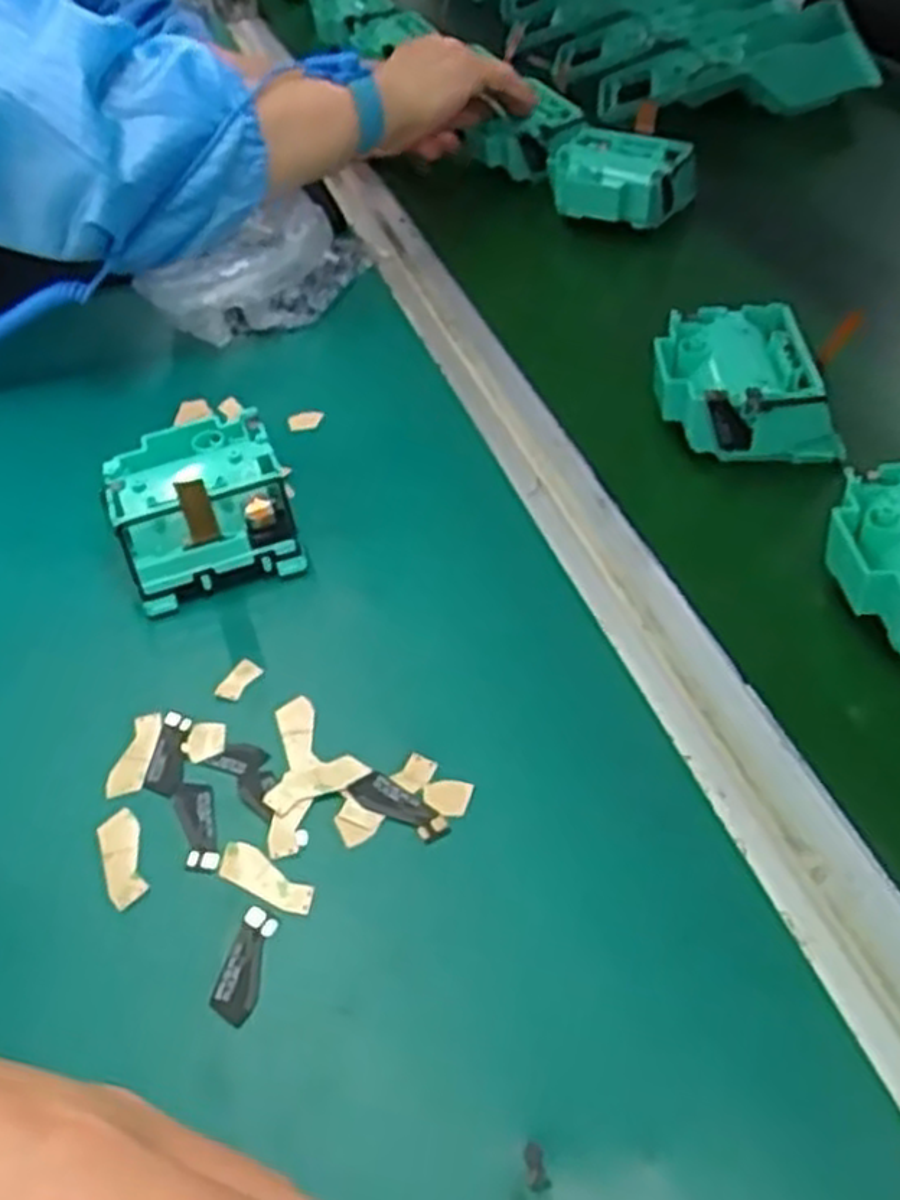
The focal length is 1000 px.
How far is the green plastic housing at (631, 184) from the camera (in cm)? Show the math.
Edge pixels: (546, 167), (696, 191)
Real size ~ 9.6 cm
Size in the image = sqrt((696 - 546)**2 + (191 - 167)**2) = 152 px
Depth = focal length * real size / size in the image = 1000 * 9.6 / 152 = 63.2 cm
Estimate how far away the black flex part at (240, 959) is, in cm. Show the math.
Edge pixels: (266, 911), (224, 1021)
Real size ~ 3.7 cm
Size in the image = sqrt((266 - 224)**2 + (1021 - 911)**2) = 118 px
Depth = focal length * real size / size in the image = 1000 * 3.7 / 118 = 31.4 cm
